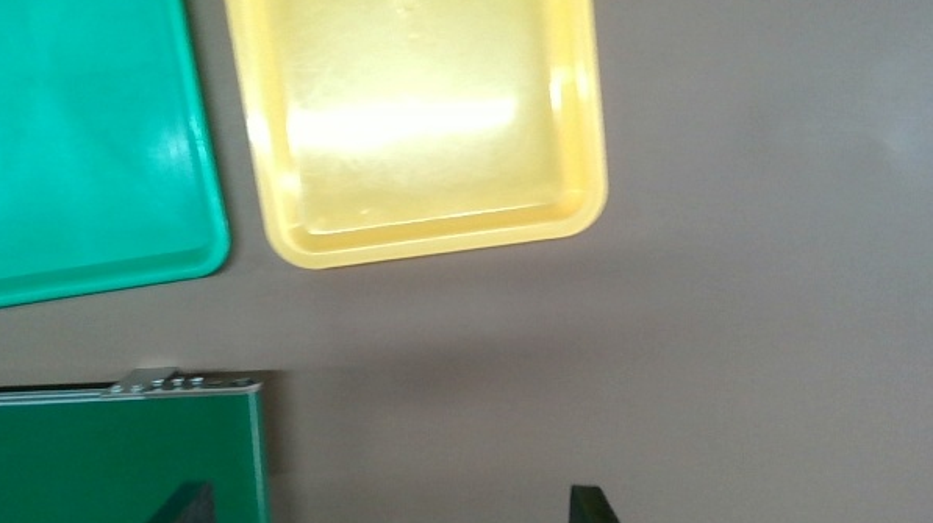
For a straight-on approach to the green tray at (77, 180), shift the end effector 27.3 centimeters to the left and 10.2 centimeters up.
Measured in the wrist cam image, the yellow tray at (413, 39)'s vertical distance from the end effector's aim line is 21.0 centimeters up.
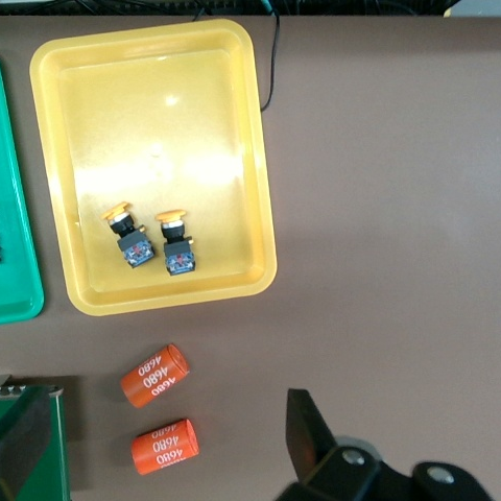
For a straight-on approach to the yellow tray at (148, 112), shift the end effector 4.8 centimeters to the left and 19.4 centimeters up.
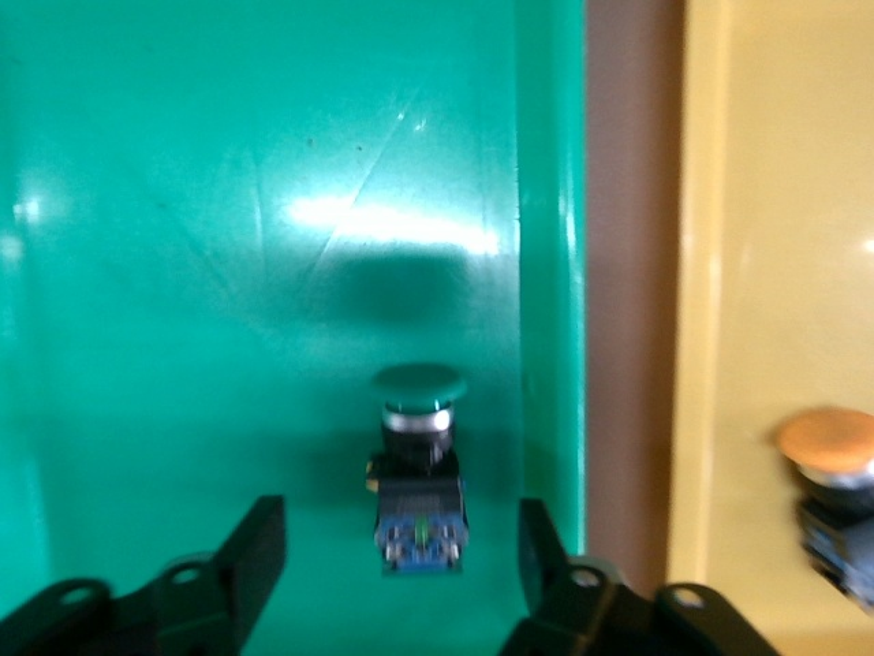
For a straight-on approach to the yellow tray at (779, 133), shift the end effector 15.2 centimeters to the right and 13.4 centimeters up.
